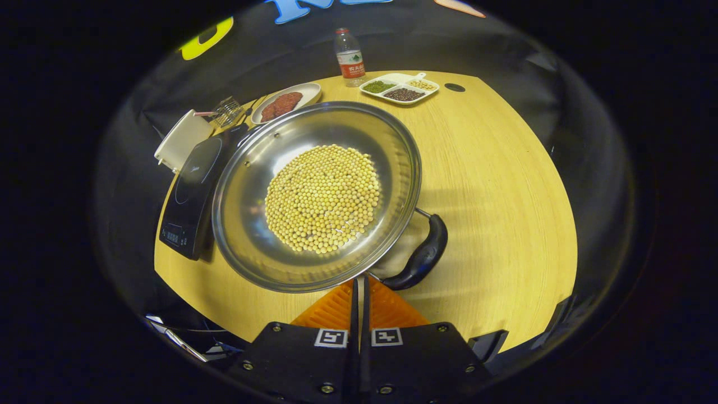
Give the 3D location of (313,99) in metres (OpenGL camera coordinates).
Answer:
(-0.111, 0.288, -0.344)

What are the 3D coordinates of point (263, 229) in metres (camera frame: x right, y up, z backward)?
(-0.127, -0.034, -0.210)

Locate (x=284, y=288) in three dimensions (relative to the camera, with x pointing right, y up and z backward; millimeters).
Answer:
(-63, -78, -126)

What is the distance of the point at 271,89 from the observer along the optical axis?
47.5 cm

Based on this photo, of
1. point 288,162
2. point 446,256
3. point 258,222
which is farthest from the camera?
point 288,162

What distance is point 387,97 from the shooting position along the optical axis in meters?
0.309

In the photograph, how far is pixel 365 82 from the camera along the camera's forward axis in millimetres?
372

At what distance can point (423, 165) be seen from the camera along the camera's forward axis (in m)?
0.241

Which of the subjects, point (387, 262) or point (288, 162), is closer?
point (387, 262)

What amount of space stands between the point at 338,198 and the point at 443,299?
18.3 centimetres

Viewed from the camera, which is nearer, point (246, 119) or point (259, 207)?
point (259, 207)

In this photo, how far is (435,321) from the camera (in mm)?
151

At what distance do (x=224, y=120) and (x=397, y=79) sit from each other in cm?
54.4

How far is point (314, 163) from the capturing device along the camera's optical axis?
0.780 ft

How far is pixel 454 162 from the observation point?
23.4 centimetres

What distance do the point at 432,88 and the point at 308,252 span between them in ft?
1.453

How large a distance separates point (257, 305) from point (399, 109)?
18.12 inches

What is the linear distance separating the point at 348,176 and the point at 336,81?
0.443 meters

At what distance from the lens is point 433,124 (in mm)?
273

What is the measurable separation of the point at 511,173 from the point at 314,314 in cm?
32.3

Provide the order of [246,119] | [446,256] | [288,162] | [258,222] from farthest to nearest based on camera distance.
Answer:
[246,119] → [288,162] → [258,222] → [446,256]

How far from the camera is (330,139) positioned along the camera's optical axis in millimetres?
239

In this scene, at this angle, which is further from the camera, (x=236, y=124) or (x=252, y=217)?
(x=236, y=124)
